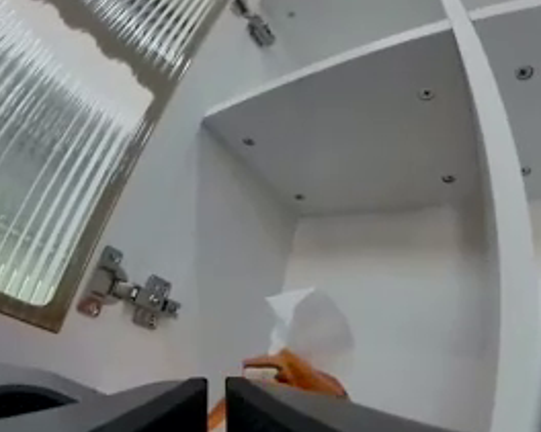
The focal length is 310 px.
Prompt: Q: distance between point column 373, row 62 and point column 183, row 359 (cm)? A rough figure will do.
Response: I'd say 34 centimetres.

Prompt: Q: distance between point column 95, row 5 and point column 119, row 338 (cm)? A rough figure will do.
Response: I'd say 33 centimetres.

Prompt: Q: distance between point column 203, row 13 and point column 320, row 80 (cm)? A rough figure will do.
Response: I'd say 23 centimetres.

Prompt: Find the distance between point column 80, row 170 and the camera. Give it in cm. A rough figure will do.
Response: It's roughly 23 centimetres from the lens.

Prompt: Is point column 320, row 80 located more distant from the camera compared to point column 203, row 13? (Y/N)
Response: N.

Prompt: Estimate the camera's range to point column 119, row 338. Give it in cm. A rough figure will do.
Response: 24 centimetres.

